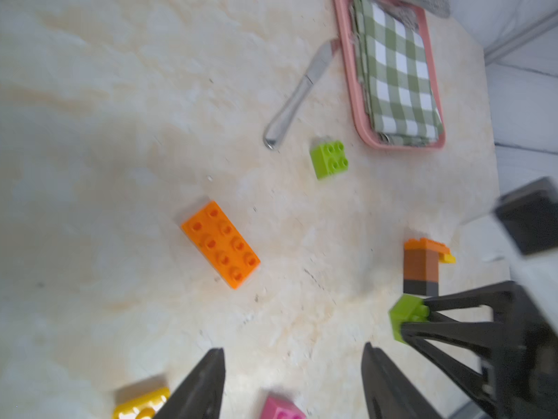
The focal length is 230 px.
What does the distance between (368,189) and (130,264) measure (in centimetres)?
26.1

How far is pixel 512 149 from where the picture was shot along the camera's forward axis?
53.6 centimetres

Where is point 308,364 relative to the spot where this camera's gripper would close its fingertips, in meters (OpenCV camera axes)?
(0.024, 0.085, 0.126)

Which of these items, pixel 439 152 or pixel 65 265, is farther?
pixel 439 152

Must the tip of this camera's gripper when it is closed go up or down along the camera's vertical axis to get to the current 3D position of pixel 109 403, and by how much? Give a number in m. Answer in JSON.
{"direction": "down", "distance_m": 0.058}

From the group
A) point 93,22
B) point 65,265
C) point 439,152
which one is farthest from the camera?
point 439,152

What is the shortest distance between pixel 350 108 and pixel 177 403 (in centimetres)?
31.4

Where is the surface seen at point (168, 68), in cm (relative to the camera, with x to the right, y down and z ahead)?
(-8.7, -10.4, 19.6)

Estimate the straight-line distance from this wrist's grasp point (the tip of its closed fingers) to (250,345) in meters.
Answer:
0.118

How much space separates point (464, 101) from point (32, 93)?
0.659 metres

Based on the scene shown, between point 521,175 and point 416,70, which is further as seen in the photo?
point 521,175

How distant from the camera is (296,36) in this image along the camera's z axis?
27.1cm

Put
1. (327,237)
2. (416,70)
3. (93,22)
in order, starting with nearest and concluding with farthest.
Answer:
(93,22), (327,237), (416,70)

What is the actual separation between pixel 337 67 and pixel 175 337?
32.1cm

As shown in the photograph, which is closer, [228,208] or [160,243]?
[160,243]

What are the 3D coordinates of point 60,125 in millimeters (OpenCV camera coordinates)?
(-137, -49, 157)

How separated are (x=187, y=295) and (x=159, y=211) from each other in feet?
0.203

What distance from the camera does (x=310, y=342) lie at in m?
0.223

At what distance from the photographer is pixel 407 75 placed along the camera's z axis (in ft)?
1.141

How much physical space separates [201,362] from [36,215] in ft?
0.459

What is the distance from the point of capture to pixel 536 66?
51.9 centimetres

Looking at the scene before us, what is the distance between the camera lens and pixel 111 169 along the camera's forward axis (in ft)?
0.545

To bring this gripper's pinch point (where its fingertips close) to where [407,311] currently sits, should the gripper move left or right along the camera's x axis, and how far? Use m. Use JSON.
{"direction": "right", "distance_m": 0.111}

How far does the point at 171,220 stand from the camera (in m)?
0.180

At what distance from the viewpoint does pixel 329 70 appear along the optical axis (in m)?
0.290

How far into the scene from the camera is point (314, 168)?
255 millimetres

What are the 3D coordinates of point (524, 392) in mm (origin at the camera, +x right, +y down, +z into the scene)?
(142, 98, 123)
